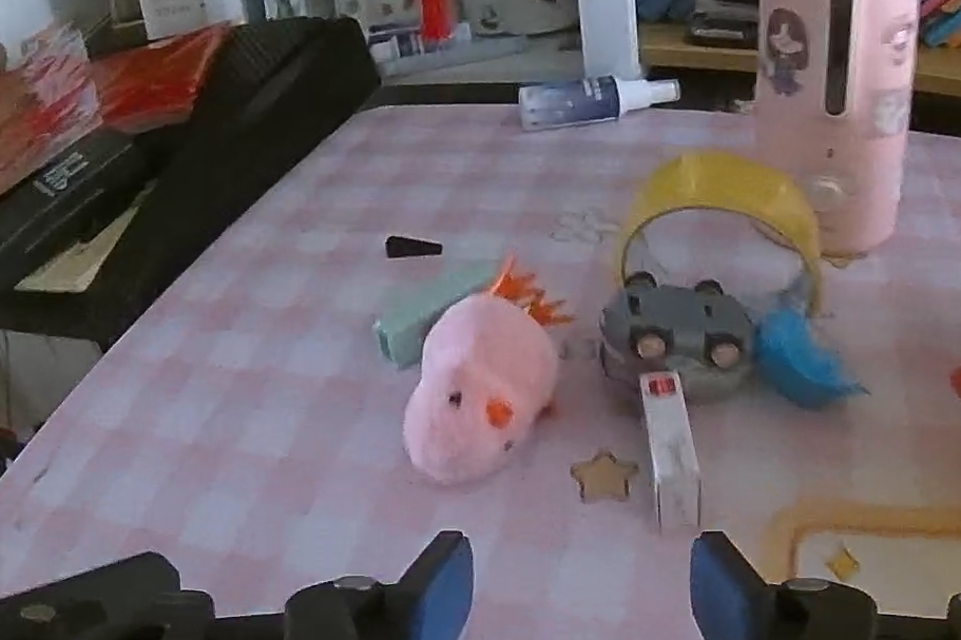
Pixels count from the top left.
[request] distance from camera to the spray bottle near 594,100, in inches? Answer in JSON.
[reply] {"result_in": 21.8}
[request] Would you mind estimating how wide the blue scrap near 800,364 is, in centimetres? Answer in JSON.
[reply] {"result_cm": 2.7}
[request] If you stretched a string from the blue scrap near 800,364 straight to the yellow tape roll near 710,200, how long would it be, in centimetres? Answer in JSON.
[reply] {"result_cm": 7.5}
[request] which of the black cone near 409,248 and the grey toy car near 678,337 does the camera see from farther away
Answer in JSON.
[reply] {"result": "black cone"}
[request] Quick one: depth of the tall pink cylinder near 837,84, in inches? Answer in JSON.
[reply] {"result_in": 13.7}
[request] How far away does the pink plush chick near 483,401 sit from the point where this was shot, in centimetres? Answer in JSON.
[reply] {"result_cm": 29.1}
